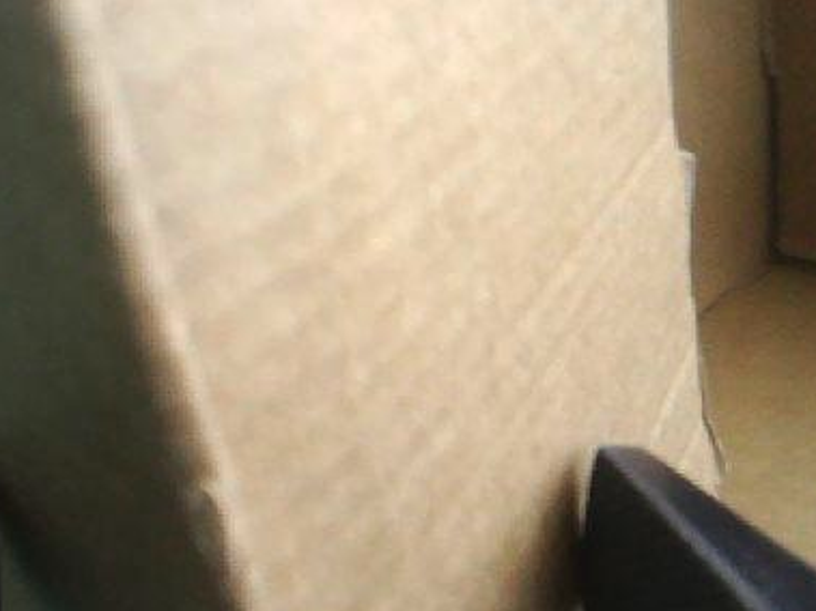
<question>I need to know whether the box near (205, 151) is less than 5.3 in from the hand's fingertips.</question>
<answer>yes</answer>
